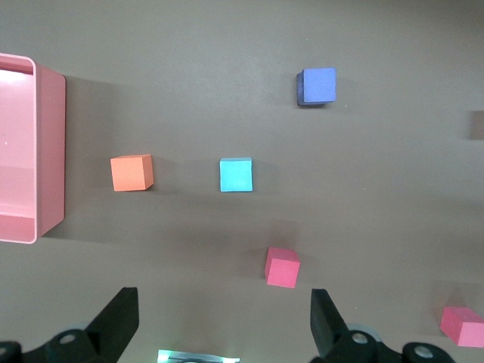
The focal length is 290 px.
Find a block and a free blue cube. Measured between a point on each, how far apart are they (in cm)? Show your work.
Block: pixel (131, 170), depth ~ 54.9 cm
Free blue cube: pixel (236, 169), depth ~ 55.7 cm
Offset in the image plane ~ 19.6 cm
Depth offset = 55.7 - 54.9 = 0.8 cm
Distance = sqrt(offset in the image plane**2 + depth offset**2) = sqrt(19.6**2 + 0.8**2) = 19.6 cm
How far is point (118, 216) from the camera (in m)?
0.628
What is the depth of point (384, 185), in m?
0.630
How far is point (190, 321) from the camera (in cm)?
68.0
